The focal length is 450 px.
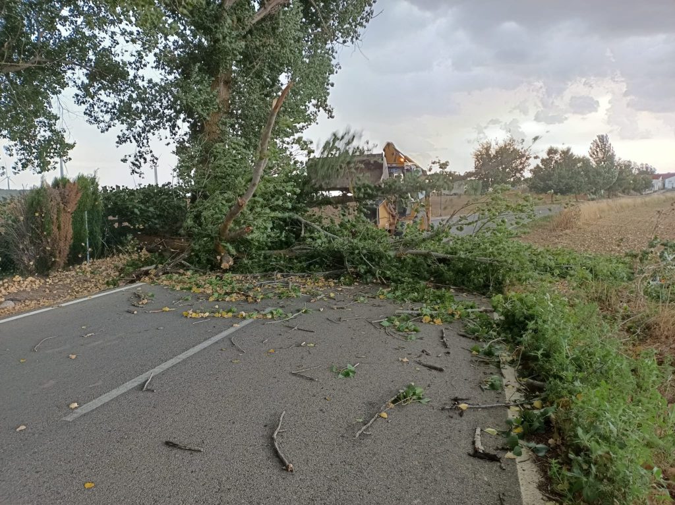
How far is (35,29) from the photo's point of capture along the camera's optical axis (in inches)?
488

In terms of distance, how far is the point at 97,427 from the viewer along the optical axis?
342cm

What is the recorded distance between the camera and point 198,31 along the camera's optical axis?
1284 cm

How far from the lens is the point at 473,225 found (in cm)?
878

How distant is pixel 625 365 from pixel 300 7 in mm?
13814

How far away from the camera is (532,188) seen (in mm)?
42500

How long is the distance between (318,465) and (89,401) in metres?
2.25

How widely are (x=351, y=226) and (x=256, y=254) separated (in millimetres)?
2180

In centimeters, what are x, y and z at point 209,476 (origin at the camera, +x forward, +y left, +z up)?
(277, 78, -137)

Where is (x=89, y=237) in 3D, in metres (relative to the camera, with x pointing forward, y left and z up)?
(12.87, 7.05, 0.44)

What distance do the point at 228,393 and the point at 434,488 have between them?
6.60 feet

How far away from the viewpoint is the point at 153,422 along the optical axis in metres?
3.46

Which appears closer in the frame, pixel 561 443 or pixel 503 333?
pixel 561 443

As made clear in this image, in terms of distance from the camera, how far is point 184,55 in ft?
43.9

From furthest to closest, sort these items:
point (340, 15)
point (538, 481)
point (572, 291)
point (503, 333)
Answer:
point (340, 15) > point (572, 291) > point (503, 333) > point (538, 481)

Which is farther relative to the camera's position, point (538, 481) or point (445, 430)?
point (445, 430)

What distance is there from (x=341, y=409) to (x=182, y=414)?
127 cm

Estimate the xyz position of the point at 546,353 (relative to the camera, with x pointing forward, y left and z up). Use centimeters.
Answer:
(436, -201, -97)

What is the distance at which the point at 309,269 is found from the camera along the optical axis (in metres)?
9.93

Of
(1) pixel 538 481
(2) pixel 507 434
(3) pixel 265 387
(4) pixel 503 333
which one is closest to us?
(1) pixel 538 481

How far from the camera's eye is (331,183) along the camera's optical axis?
10805 mm

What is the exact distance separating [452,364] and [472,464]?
181 centimetres

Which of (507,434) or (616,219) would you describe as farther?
(616,219)
